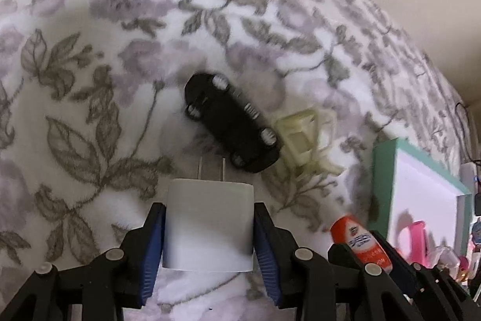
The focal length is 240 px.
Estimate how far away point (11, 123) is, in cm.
13.2
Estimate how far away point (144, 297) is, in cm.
6.8
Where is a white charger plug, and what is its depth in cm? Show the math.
Location: (207, 231)
Opposite edges: (166, 214), (253, 216)
Apparent size = sqrt((253 - 166)**2 + (216 - 214)**2) = 87 px
True size ~ 4.0 cm
Distance from the camera = focal length * true size / apparent size = 240 * 4.0 / 87 = 11.0 cm
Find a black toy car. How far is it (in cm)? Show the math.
Location: (231, 121)
Opposite edges: (189, 78), (271, 165)
Apparent size = sqrt((271 - 189)**2 + (165 - 78)**2) = 120 px
True size ~ 7.5 cm
Distance from the camera = focal length * true size / apparent size = 240 * 7.5 / 120 = 15.0 cm
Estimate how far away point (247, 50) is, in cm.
18.9
